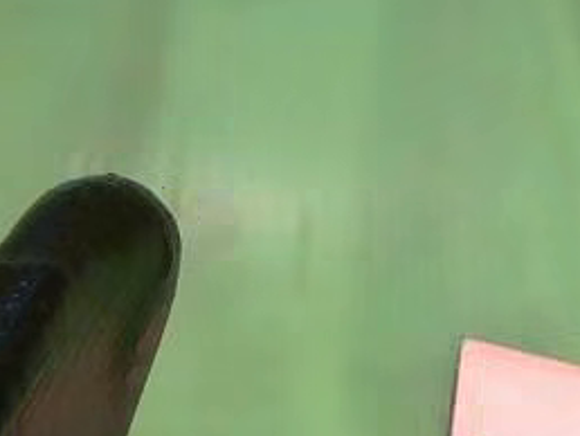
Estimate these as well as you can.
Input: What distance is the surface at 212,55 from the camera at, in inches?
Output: The camera is 10.4 inches from the surface at 212,55.
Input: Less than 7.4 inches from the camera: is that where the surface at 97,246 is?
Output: Yes.
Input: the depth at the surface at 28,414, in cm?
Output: It's 7.0 centimetres away.
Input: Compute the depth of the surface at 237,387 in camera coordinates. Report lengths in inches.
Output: About 8.1 inches.
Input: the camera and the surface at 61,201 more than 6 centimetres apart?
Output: Yes.
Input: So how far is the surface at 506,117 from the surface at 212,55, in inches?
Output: It comes to 3.4 inches.
